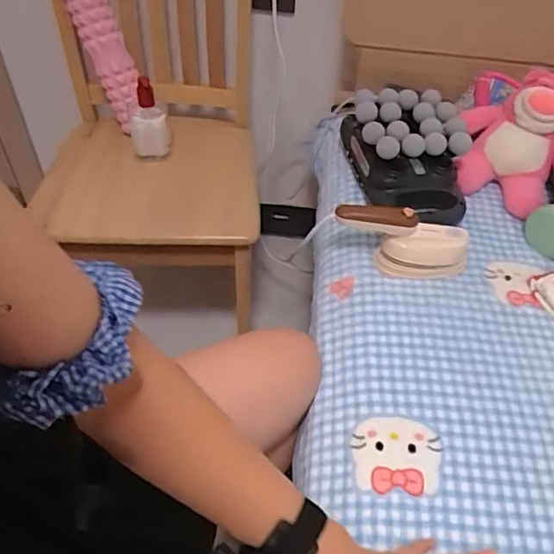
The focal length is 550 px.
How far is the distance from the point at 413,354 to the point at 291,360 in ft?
0.521

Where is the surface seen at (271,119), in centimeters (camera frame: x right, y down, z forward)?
(-1.1, -34.7, 120.6)

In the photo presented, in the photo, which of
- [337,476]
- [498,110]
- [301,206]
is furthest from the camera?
[301,206]

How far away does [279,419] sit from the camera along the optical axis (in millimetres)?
702

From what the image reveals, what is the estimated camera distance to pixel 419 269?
793mm

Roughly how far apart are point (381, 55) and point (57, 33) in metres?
0.603

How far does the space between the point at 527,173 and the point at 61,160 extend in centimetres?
88.3

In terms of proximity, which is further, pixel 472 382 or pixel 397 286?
pixel 397 286

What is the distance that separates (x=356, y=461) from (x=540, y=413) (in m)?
0.240

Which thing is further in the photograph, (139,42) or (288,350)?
(139,42)

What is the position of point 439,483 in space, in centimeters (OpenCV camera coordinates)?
(17.8, 22.7, 59.5)

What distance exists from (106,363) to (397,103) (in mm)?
692

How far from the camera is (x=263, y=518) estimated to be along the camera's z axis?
40.2cm

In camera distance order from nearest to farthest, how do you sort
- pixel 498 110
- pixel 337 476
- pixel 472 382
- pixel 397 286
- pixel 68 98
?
pixel 337 476 < pixel 472 382 < pixel 397 286 < pixel 498 110 < pixel 68 98

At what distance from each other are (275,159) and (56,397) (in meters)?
1.049

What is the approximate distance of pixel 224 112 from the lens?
1191 mm

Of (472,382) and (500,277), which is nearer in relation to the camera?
(472,382)

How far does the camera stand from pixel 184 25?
1.073m

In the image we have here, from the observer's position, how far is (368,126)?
838 millimetres

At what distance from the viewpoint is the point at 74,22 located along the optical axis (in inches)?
38.85

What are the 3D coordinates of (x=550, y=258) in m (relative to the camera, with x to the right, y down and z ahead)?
(0.424, -0.028, 0.827)

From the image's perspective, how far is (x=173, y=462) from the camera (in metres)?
0.406

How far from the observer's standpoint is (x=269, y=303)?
4.599ft
